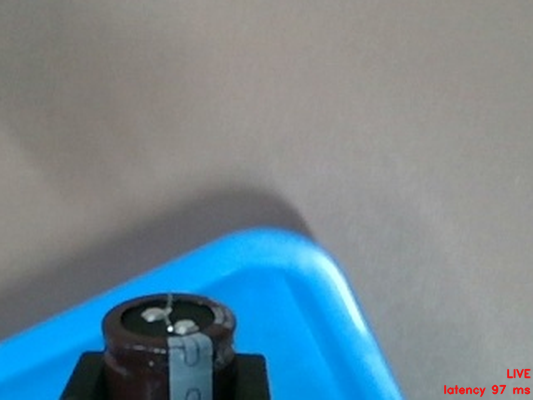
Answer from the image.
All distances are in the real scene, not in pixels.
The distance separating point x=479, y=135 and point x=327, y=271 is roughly 0.09 m.
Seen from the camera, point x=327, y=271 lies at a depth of 0.25 m.
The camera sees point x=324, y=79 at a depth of 0.27 m.
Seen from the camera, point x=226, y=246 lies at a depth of 0.25 m.
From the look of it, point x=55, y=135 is 0.26 m from the camera.
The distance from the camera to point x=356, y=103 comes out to 0.27 m.
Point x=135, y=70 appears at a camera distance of 0.26 m.
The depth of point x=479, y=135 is 0.28 m.
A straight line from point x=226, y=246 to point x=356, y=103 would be 0.08 m long.
